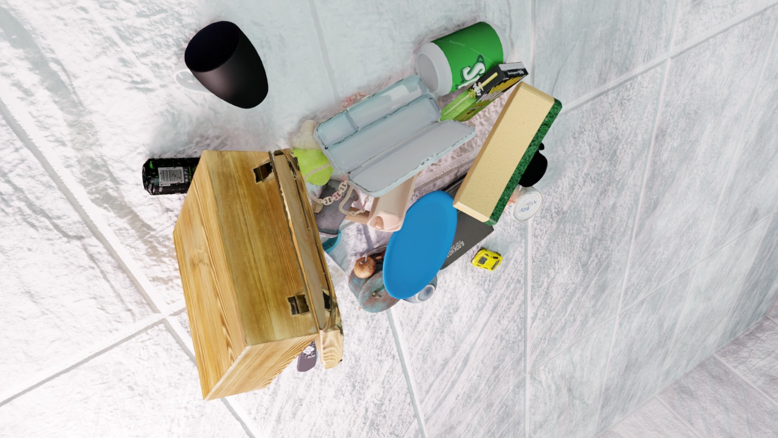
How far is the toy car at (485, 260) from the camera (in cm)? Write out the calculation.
Endpoints: (474, 255), (500, 264)
Actual size ≈ 6.5 cm
Size in the image = √((500 − 474)² + (264 − 255)²) = 28 px
Focal length ≈ 560 px
Distance = focal length × actual size ÷ size in the image = 560 × 6.5 ÷ 28 = 130.0 cm
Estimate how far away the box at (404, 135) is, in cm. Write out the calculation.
Endpoints: (333, 168), (436, 102)
Actual size ≈ 19.1 cm
Size in the image = √((436 − 333)² + (168 − 102)²) = 122 px
Distance = focal length × actual size ÷ size in the image = 560 × 19.1 ÷ 122 = 87.7 cm
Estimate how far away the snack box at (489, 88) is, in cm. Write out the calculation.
Endpoints: (442, 120), (520, 61)
Actual size ≈ 16.9 cm
Size in the image = √((520 − 442)² + (120 − 61)²) = 98 px
Distance = focal length × actual size ÷ size in the image = 560 × 16.9 ÷ 98 = 96.6 cm
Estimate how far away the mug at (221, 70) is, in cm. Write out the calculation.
Endpoints: (199, 30), (258, 104)
Actual size ≈ 12.7 cm
Size in the image = √((258 − 199)² + (104 − 30)²) = 95 px
Distance = focal length × actual size ÷ size in the image = 560 × 12.7 ÷ 95 = 74.9 cm
